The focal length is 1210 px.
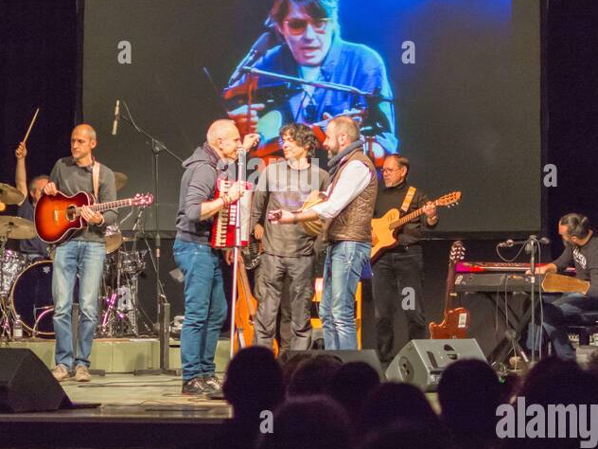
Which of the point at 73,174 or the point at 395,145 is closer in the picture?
the point at 73,174

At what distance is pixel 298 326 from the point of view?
24.3ft

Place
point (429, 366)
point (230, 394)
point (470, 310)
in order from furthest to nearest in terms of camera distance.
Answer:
point (470, 310), point (429, 366), point (230, 394)

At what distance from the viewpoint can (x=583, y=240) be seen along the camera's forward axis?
30.6 feet

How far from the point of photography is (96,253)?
8.23m

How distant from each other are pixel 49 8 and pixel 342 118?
538 centimetres

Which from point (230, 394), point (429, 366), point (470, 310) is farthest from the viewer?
point (470, 310)

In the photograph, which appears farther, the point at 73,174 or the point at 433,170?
the point at 433,170

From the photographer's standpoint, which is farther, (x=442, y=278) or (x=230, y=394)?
(x=442, y=278)

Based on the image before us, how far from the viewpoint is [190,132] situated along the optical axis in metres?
11.0

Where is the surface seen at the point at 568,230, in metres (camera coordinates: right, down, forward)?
(2.06, 0.05, 9.31)

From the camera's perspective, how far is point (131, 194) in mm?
10815

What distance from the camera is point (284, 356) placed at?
703cm

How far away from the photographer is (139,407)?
6.55m

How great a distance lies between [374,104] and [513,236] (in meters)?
1.73

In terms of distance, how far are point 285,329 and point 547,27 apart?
4.46 m

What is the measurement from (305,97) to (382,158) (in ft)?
3.04

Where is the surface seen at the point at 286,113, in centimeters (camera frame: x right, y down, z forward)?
(-12, -101, 1099)

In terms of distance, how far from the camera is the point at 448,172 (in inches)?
430

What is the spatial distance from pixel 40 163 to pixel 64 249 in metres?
4.33

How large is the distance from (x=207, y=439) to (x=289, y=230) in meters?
3.61

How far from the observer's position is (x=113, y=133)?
1086cm

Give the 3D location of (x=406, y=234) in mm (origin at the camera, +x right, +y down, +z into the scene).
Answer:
(854, 79, 9666)
